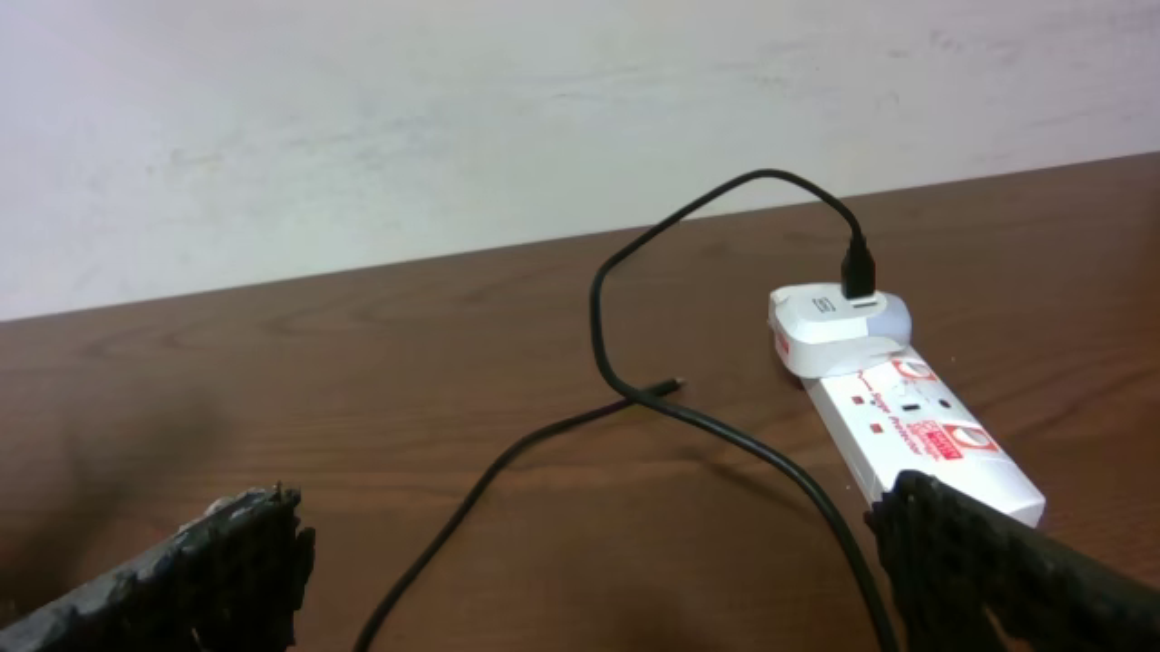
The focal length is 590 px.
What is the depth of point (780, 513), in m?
0.29
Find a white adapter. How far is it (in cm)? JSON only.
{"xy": [840, 334], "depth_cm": 31.6}
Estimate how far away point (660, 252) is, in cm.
55.4
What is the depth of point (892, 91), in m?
0.54
